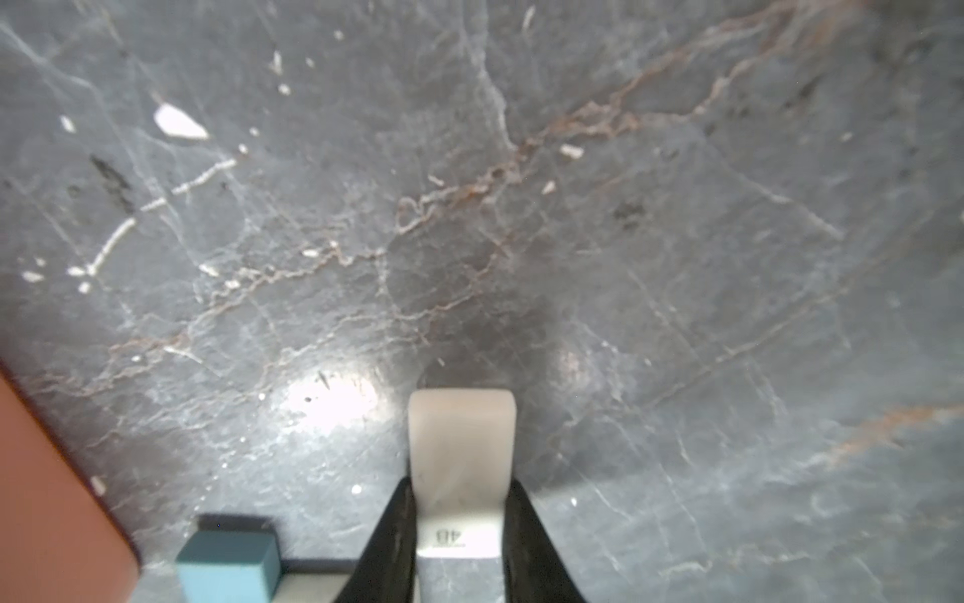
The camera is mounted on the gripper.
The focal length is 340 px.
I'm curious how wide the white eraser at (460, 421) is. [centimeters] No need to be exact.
3 centimeters
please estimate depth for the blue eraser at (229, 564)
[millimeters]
97 millimeters
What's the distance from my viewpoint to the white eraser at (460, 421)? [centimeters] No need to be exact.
9 centimeters
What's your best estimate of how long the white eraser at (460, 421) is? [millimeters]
46 millimeters
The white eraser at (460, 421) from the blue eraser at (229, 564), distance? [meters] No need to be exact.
0.08 meters
